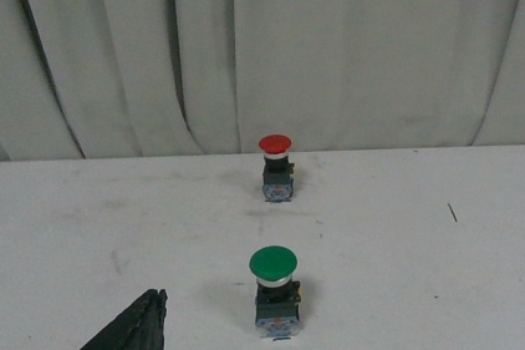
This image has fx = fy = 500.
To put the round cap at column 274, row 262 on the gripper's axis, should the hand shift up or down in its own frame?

down

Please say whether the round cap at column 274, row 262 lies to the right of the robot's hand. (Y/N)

N.

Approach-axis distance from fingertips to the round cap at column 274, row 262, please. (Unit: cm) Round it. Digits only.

23

